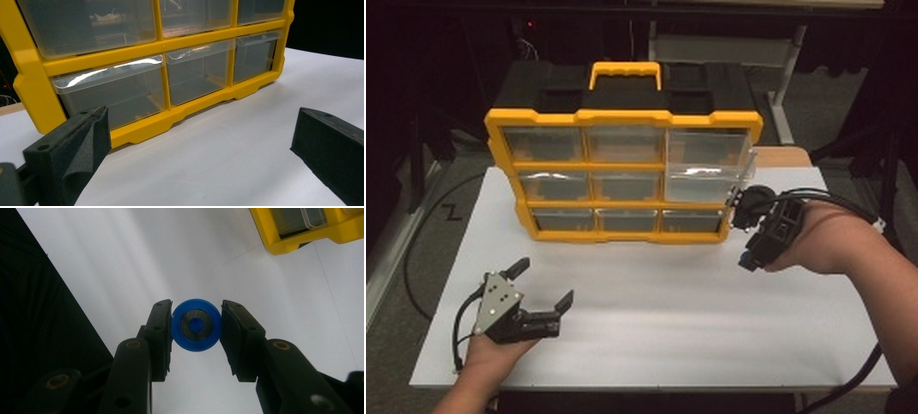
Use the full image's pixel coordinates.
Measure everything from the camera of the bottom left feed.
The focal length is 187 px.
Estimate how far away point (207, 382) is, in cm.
30.8
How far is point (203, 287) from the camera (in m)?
0.275
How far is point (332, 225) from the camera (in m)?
0.152
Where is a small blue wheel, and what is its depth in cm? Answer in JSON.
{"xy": [189, 338], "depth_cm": 8.9}
